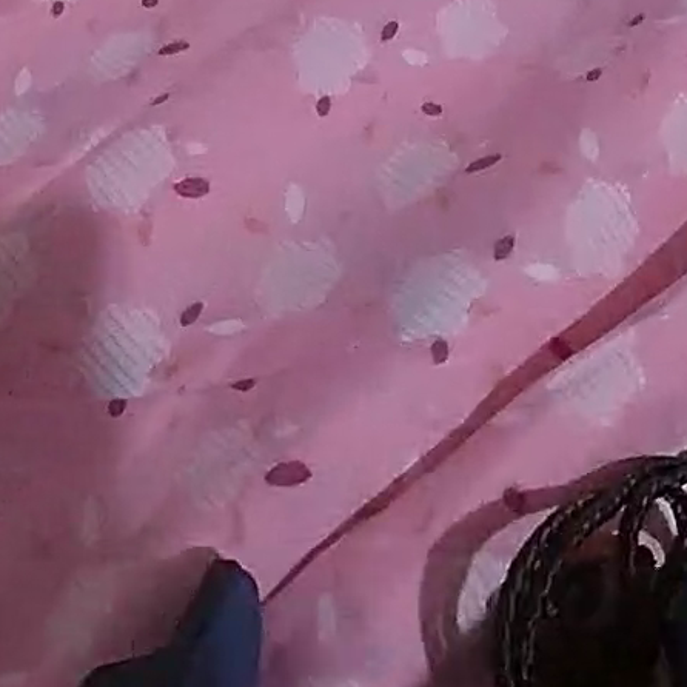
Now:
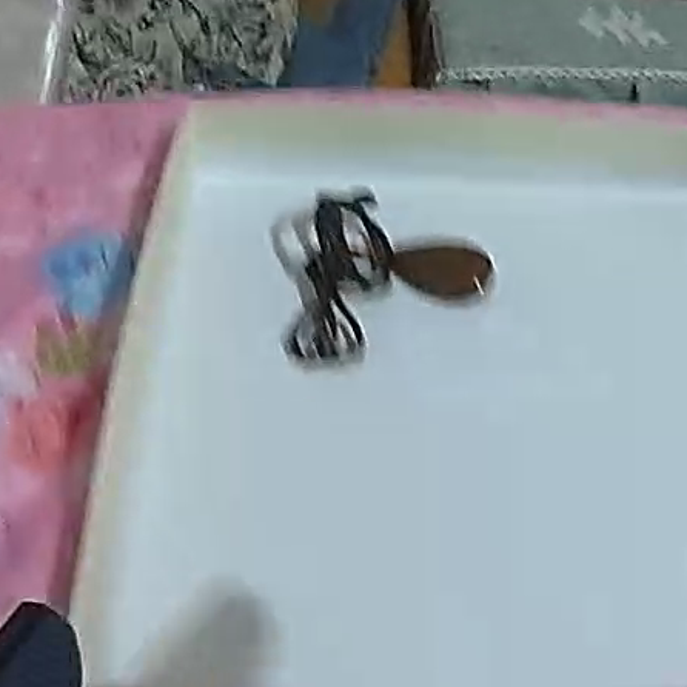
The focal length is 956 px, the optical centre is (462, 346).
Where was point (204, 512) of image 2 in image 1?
out of view
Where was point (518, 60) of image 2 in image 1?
out of view
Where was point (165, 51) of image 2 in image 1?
out of view
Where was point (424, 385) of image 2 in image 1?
out of view
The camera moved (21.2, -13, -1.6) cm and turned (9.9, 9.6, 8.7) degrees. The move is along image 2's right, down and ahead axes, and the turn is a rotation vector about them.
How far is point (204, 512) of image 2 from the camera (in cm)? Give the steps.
Same point in image 1: out of view, so can't triangulate
Depth by eye ~ 28.3 cm
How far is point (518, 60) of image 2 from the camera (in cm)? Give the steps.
Same point in image 1: out of view, so can't triangulate
Depth by eye ~ 103.3 cm
